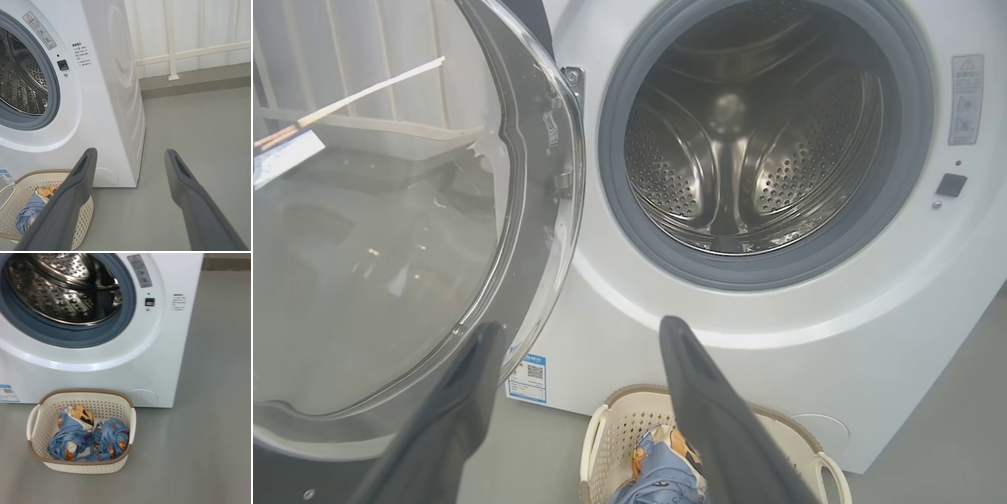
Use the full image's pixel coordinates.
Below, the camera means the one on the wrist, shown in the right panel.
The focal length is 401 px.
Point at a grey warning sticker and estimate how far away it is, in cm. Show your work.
Location: (965, 99)
Opposite edges: (964, 144), (968, 54)
Size in pixels = sqrt((968 - 964)^2 + (144 - 54)^2) = 90 px
Real size: about 8.0 cm
Distance from the camera = focal length * real size / size in pixels = 401 * 8.0 / 90 = 35.6 cm
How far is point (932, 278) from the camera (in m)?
0.415
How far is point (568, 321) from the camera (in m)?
0.556
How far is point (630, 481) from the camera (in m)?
0.514
